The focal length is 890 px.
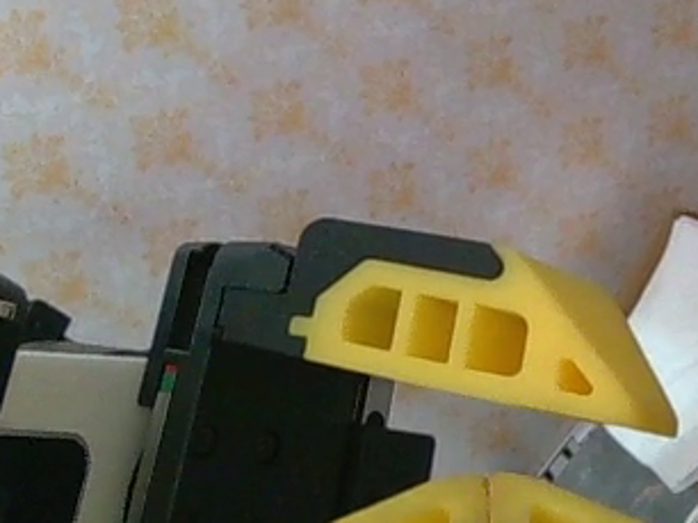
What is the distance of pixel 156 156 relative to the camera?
0.741 metres

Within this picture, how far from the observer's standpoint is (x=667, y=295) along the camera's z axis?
791mm

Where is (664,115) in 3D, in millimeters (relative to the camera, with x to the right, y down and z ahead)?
(306, -141, 824)

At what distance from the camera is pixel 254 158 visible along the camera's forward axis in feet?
2.487

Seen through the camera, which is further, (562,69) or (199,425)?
(562,69)

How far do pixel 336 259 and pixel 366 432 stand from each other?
0.050m

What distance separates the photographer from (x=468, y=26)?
29.63 inches

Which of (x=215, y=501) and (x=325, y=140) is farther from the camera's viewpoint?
(x=325, y=140)

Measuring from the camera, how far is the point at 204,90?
0.728 m

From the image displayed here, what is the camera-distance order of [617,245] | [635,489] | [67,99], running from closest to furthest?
[67,99]
[635,489]
[617,245]

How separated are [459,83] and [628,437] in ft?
1.106

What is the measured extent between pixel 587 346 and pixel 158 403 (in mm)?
95

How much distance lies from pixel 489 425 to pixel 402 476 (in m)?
0.728

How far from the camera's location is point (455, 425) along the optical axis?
2.961 ft

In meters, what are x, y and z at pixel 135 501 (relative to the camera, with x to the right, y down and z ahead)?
(-0.042, 0.048, 0.195)

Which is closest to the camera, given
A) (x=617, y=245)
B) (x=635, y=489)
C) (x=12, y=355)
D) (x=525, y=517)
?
(x=525, y=517)

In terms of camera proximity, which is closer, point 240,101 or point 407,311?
point 407,311

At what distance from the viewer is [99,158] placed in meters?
0.733

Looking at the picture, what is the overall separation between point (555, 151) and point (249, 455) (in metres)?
0.681

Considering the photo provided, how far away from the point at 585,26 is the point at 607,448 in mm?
388

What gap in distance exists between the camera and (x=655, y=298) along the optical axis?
80.1 cm

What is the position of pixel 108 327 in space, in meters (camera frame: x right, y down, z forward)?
(-0.195, 0.053, 0.787)

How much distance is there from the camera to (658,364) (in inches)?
29.84
